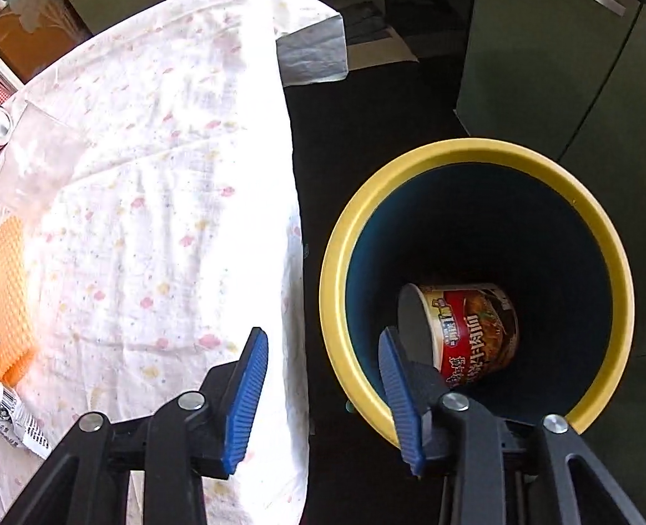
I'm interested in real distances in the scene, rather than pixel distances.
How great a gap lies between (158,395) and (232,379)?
0.10m

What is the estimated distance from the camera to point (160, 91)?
0.797ft

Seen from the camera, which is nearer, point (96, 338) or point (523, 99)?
point (96, 338)

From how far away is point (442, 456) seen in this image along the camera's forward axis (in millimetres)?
65

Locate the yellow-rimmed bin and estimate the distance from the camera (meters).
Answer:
[598,218], 0.197 meters

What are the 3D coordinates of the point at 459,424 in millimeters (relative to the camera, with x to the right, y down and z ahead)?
(33, 39, 71)

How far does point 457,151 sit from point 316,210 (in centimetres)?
74.4

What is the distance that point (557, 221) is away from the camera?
0.23 metres

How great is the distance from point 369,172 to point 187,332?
34.97 inches

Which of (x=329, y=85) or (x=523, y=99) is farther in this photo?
(x=329, y=85)

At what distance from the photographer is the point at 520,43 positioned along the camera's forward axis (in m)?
0.49

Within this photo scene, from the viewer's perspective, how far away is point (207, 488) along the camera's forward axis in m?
0.14

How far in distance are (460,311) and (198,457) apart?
30.2 centimetres

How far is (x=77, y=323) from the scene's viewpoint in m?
0.18

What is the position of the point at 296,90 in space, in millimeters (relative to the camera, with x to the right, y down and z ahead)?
(-101, -644, 1160)

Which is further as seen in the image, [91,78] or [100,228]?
[91,78]

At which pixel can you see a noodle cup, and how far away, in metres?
(465, 329), 0.309 metres

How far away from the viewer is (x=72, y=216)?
8.40 inches

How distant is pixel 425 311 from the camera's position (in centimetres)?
31.7
